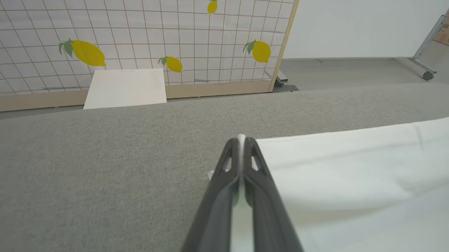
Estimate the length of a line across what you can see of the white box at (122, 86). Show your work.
True size ≈ 22.6 cm
Opposite edges: (88, 89), (164, 84)
Apparent size = √((164 - 88)² + (89 - 84)²) = 76 px
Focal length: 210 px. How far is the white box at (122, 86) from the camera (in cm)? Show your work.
Distance from the camera = focal length · true size / apparent size = 210 · 22.6 / 76 = 62.4 cm
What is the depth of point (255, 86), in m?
0.93
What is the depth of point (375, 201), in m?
0.20
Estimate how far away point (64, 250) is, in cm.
16.1
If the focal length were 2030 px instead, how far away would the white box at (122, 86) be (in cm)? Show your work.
Distance from the camera = focal length · true size / apparent size = 2030 · 22.6 / 76 = 603.7 cm
